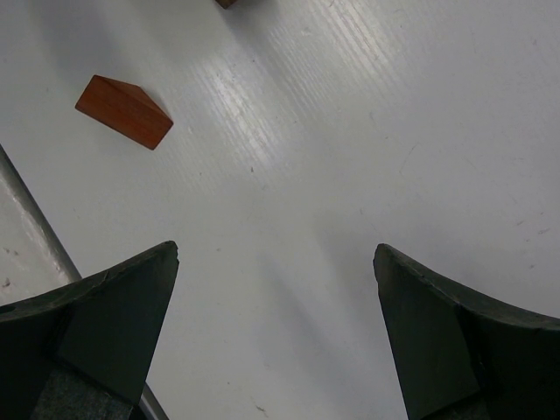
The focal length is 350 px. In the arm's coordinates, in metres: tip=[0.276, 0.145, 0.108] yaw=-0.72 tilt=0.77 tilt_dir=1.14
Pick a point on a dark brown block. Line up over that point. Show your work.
Dark brown block: pixel (115, 102)
Where the gripper would land: (316, 215)
Gap right in the picture: about -0.137 m
Gap up in the picture: about 0.078 m
Picture right, in the arm's axes = (cos(yaw), sin(yaw)) = (cos(-0.72), sin(-0.72)) = (0.752, -0.659)
Picture up, in the arm's axes = (-sin(yaw), cos(yaw)) = (0.659, 0.752)
Move = gap right * picture right + gap up * picture up = -0.137 * (0.752, -0.659) + 0.078 * (0.659, 0.752) = (-0.052, 0.149) m
New position = tip + move = (0.276, 0.145) + (-0.052, 0.149) = (0.224, 0.294) m
Length of the move = sqrt((-0.052)^2 + 0.149^2) = 0.158 m
Lined up already (within 0.02 m)? 0.158 >= 0.02, so no
